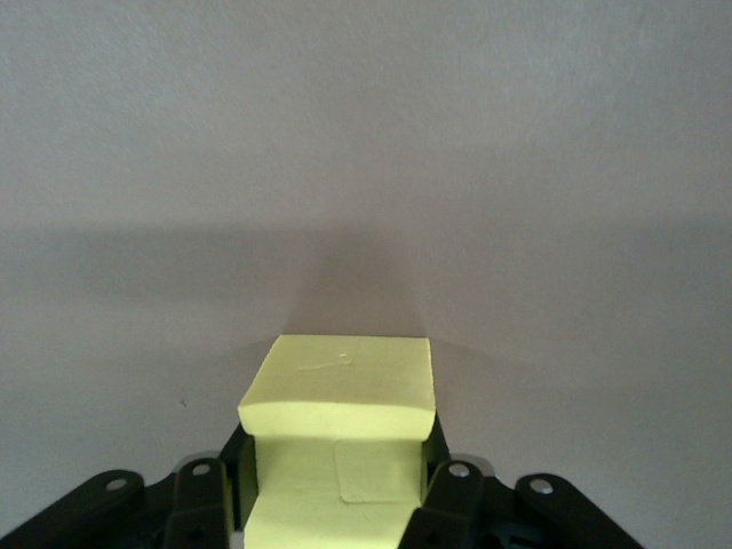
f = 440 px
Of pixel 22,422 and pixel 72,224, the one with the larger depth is pixel 22,422.
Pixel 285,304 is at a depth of 7.2 inches.
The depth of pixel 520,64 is 6.1 inches.
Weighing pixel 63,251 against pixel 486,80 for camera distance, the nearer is pixel 486,80.
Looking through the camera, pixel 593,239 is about 6.7 inches away.
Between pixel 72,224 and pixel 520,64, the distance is 7.2 inches.
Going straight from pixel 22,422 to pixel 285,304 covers 5.6 inches.
